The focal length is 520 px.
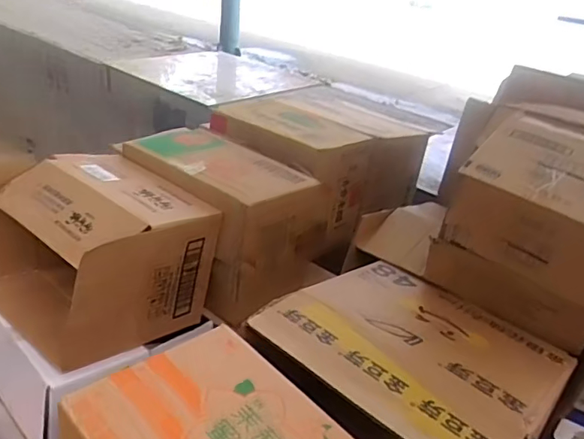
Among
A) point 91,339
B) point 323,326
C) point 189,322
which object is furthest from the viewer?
point 189,322

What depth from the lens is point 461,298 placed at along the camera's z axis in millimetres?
836

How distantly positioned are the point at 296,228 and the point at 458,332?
38.7cm

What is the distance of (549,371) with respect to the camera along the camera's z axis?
71.5cm

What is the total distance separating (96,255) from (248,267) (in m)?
0.29

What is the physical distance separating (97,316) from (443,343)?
51.2 cm

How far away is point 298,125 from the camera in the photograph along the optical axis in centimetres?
120.7

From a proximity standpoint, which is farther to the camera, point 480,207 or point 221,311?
point 221,311

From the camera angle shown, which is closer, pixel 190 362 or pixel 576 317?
pixel 190 362

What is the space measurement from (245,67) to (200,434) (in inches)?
101.69

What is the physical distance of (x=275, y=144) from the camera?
1.14 meters

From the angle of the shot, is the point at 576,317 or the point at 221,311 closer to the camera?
the point at 576,317

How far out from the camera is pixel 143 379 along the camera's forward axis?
554mm

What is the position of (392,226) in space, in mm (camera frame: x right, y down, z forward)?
(200, 14, 1039)

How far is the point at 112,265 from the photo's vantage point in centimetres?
76.9

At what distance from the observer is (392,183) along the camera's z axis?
1393 millimetres

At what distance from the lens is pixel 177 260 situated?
2.889ft

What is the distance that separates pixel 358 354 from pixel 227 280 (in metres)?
0.37

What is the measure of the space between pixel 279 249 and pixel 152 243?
0.28 m

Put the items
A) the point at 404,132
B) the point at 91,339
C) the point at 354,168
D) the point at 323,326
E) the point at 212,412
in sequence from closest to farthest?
1. the point at 212,412
2. the point at 323,326
3. the point at 91,339
4. the point at 354,168
5. the point at 404,132

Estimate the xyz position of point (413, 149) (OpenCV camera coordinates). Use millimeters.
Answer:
(330, -191, 1419)

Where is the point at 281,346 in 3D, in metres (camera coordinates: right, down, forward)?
(-0.013, 0.160, 0.654)

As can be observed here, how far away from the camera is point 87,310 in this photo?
771 millimetres
